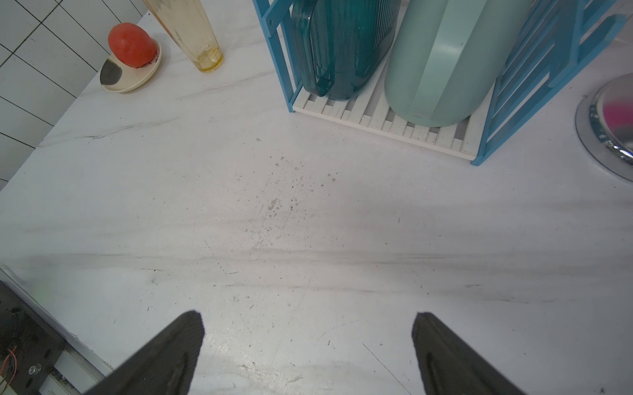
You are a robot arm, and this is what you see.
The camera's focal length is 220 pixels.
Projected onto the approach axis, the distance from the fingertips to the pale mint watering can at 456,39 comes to 15.4cm.
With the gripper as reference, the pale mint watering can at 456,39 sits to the right.
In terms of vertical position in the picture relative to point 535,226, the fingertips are further down.
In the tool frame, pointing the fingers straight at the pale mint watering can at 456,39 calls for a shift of 11.7cm right and 11.5cm up.
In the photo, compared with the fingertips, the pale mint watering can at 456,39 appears higher.
